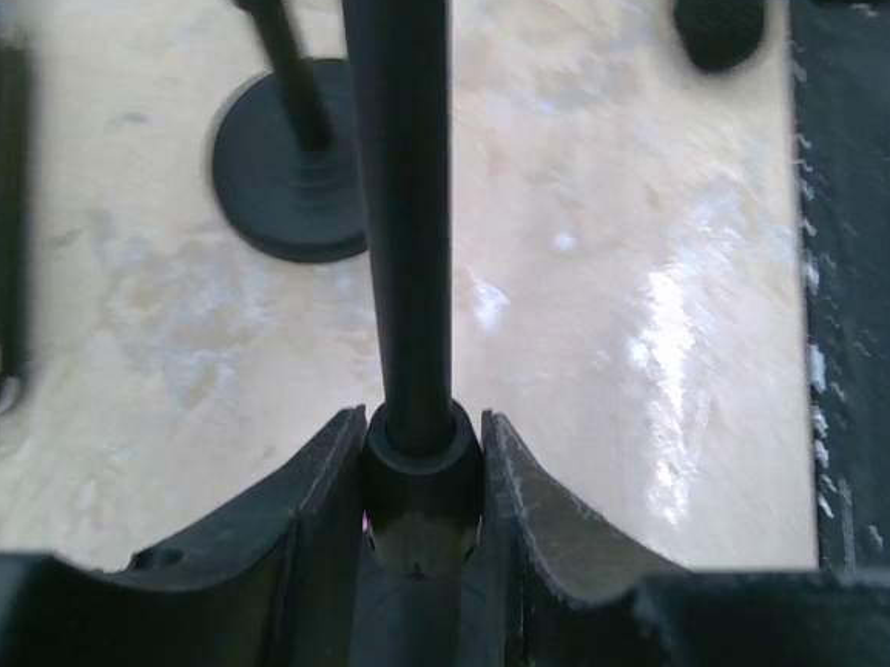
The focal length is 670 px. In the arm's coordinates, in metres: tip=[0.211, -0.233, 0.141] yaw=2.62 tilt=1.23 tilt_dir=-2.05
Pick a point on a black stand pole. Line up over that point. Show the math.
Black stand pole: pixel (397, 172)
Going straight down, the gripper lands at: (423, 426)
Error right in the picture ≈ 0.006 m (measured parallel to the ground, though from here the point appears left of the landing spot)
Error up in the picture ≈ 0.013 m
Picture right, in the arm's axes = (cos(yaw), sin(yaw)) = (cos(2.62), sin(2.62)) = (-0.867, 0.498)
Picture up, in the arm's axes = (-sin(yaw), cos(yaw)) = (-0.498, -0.867)
Move = error right × picture right + error up × picture up = 0.006 × (-0.867, 0.498) + 0.013 × (-0.498, -0.867) = (-0.012, -0.008) m
Goal = tip + move = (0.211, -0.233) + (-0.012, -0.008) = (0.199, -0.241) m
Distance to move = √((-0.012)² + (-0.008)²) = 0.014 m
Already lined up (within 0.02 m)? 0.014 < 0.02, so yes
